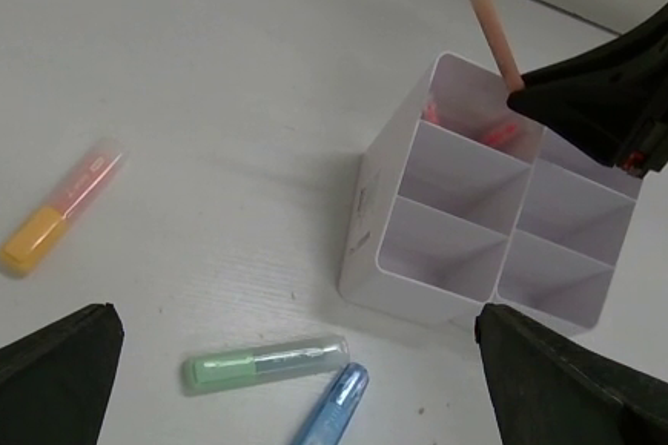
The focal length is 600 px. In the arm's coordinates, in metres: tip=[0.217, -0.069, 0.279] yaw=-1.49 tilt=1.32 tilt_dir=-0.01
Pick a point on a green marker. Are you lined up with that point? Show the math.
Green marker: at (220, 372)
Where the gripper would land if it went straight down: (171, 440)
Gap right in the picture ≈ 0.026 m
Gap up in the picture ≈ 0.043 m
Picture right, in the arm's axes = (cos(yaw), sin(yaw)) = (cos(-1.49), sin(-1.49)) = (0.081, -0.997)
Picture up, in the arm's axes = (-sin(yaw), cos(yaw)) = (0.997, 0.081)
Move = gap right * picture right + gap up * picture up = 0.026 * (0.081, -0.997) + 0.043 * (0.997, 0.081) = (0.045, -0.022) m
Goal = tip + move = (0.217, -0.069) + (0.045, -0.022) = (0.262, -0.091) m
Distance to move = sqrt(0.045^2 + (-0.022)^2) = 0.050 m
Lined up (within 0.02 m)? 0.050 >= 0.02, so no
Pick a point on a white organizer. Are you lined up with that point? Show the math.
White organizer: at (462, 226)
Where the gripper would land if it went straight down: (171, 440)
Gap right in the picture ≈ 0.178 m
Gap up in the picture ≈ 0.142 m
Picture right, in the arm's axes = (cos(yaw), sin(yaw)) = (cos(-1.49), sin(-1.49)) = (0.081, -0.997)
Picture up, in the arm's axes = (-sin(yaw), cos(yaw)) = (0.997, 0.081)
Move = gap right * picture right + gap up * picture up = 0.178 * (0.081, -0.997) + 0.142 * (0.997, 0.081) = (0.156, -0.166) m
Goal = tip + move = (0.217, -0.069) + (0.156, -0.166) = (0.373, -0.235) m
Distance to move = sqrt(0.156^2 + (-0.166)^2) = 0.228 m
Lined up (within 0.02 m)? 0.228 >= 0.02, so no
